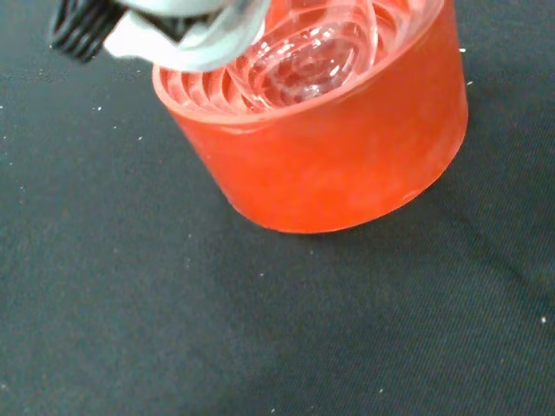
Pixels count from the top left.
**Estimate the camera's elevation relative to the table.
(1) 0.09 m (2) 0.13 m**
2

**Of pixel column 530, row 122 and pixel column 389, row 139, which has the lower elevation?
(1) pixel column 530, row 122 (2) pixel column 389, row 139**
1

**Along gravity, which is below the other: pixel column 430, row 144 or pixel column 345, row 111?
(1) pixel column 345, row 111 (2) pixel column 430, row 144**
2

